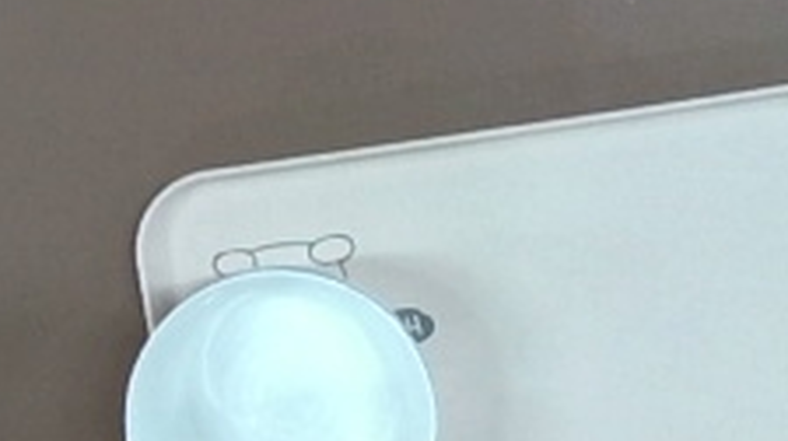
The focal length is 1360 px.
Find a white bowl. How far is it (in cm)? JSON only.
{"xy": [281, 397], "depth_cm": 56.0}
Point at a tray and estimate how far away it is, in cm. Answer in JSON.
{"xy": [639, 295], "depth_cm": 56.9}
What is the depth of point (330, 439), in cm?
56.1
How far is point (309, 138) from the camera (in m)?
0.56
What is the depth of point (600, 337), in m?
0.57
